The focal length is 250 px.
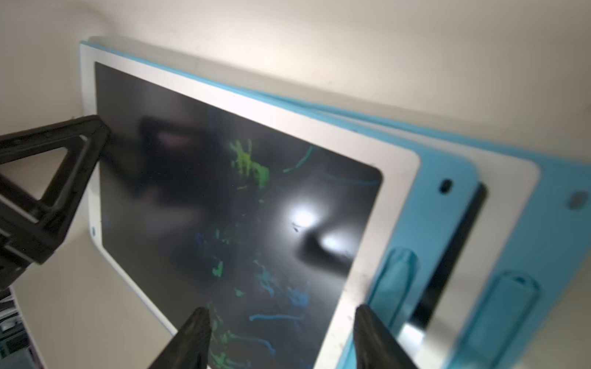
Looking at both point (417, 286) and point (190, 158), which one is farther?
point (190, 158)

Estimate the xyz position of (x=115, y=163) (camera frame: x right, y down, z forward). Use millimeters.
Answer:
(-137, -15, 179)

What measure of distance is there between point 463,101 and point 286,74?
64mm

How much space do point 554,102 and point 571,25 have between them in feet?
0.058

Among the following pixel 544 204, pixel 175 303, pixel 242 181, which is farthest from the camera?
pixel 175 303

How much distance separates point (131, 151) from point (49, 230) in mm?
62

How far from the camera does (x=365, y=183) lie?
9.2cm

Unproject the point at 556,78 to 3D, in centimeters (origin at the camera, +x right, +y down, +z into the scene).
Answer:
(7.1, -2.7, 7.2)

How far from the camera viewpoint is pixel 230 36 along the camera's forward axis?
114 mm

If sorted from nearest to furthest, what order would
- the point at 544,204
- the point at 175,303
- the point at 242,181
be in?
the point at 544,204 → the point at 242,181 → the point at 175,303

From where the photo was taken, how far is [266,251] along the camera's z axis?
0.122 m

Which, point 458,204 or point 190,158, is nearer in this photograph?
point 458,204

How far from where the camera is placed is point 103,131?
0.499 ft

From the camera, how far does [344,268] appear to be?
0.340 feet

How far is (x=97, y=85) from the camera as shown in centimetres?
16.8

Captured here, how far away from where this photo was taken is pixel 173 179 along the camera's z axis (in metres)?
0.146

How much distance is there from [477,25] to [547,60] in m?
0.020

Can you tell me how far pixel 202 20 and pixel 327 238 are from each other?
114 millimetres

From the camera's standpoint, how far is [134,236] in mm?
190

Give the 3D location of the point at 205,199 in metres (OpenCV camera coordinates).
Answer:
(-0.051, 0.008, 0.135)

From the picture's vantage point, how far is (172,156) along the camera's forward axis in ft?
0.464

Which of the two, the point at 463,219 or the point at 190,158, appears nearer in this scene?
the point at 463,219

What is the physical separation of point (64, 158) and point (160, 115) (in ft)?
0.234
